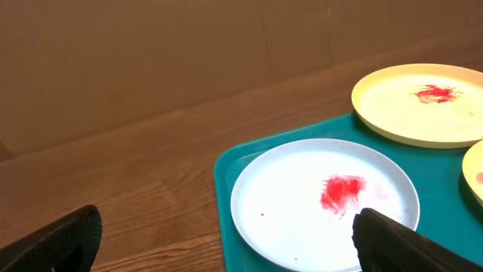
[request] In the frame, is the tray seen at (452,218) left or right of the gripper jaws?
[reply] Right.
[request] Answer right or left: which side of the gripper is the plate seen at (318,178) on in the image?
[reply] Right.
